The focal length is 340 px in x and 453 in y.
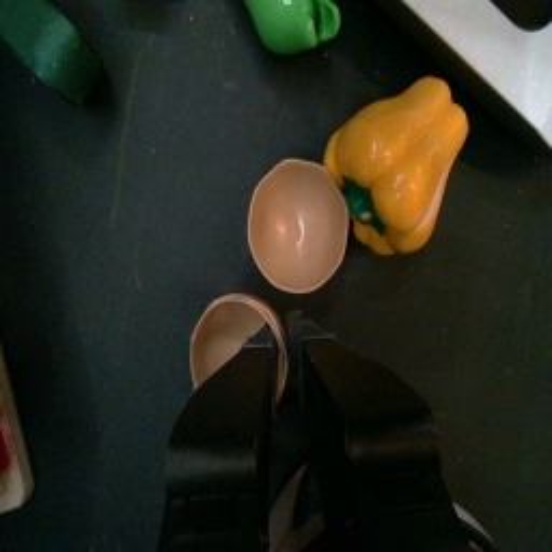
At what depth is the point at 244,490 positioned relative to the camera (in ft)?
0.227

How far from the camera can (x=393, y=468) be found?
7.1 centimetres

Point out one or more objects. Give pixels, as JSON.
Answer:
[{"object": "tabletop", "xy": [130, 240]}, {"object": "yellow pepper", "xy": [397, 162]}, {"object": "eggshell", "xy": [233, 343]}]

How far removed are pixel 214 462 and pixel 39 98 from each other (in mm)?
159

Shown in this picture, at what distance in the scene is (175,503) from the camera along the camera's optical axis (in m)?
0.069

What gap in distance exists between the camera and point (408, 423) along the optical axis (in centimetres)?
7.2

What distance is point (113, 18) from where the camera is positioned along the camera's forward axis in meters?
0.154

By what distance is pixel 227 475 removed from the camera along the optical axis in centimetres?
6.9

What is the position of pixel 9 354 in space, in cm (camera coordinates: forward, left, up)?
(16.5, 13.2, -2.8)

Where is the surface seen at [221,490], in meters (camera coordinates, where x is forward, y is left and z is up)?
(0.069, 0.012, -0.033)

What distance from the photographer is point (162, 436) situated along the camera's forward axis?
0.171 metres

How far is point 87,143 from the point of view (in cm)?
15.8
